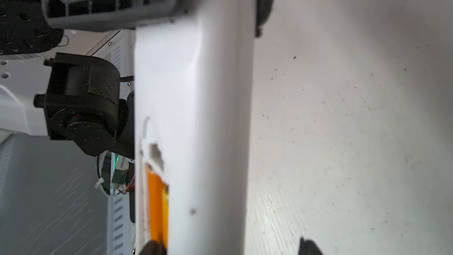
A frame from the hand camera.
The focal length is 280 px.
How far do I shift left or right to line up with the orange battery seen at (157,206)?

2.2 cm left

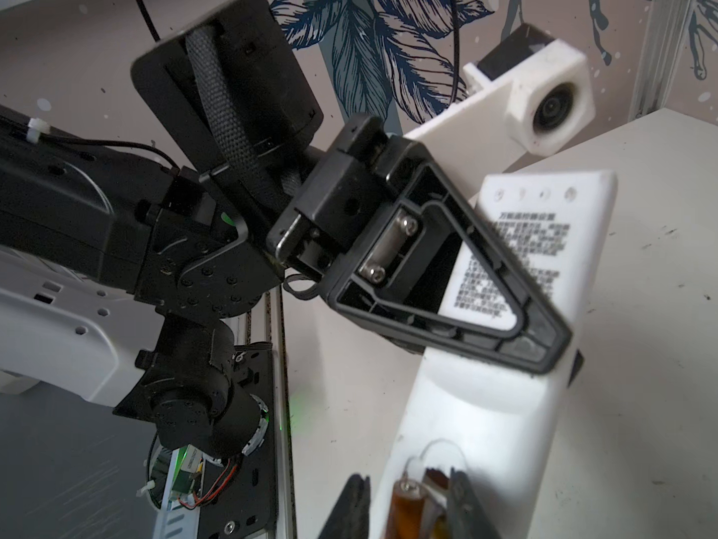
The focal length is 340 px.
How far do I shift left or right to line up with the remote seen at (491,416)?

2.7 cm right

